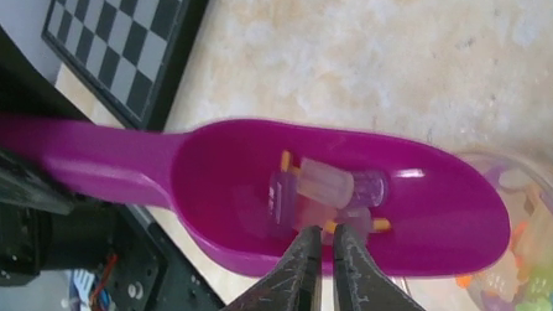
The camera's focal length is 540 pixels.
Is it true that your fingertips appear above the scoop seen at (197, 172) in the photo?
no
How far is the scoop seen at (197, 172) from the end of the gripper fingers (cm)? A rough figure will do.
6 centimetres
